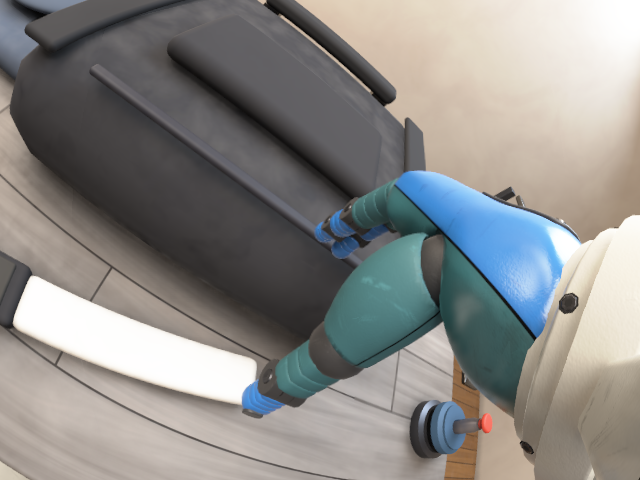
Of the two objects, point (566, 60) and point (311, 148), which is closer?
point (311, 148)

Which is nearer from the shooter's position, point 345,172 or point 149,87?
point 149,87

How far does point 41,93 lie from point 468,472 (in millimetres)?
2595

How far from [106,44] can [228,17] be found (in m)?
0.15

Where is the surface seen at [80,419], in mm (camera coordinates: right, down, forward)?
(-218, 163, 197)

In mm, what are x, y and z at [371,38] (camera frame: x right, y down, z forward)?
(237, -928, 1242)

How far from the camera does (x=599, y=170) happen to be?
52.49 inches

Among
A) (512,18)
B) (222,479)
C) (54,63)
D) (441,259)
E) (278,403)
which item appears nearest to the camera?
(441,259)

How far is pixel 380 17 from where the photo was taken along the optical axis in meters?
1.16

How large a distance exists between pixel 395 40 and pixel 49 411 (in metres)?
1.60

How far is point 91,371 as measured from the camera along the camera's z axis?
225 mm

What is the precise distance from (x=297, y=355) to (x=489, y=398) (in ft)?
0.23

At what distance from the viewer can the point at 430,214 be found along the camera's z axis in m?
0.09

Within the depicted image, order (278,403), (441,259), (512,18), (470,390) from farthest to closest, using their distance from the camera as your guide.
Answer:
(470,390)
(512,18)
(278,403)
(441,259)

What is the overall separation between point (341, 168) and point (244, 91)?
117 millimetres

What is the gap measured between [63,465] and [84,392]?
78mm

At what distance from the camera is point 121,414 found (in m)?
0.23

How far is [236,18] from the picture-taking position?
0.975 ft

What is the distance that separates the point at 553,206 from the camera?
1621 mm

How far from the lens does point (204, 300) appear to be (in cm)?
33.7

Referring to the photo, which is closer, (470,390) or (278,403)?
(278,403)

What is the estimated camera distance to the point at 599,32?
0.83 metres

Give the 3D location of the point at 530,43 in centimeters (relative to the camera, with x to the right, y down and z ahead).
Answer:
(96.5, -90.0, 102.6)
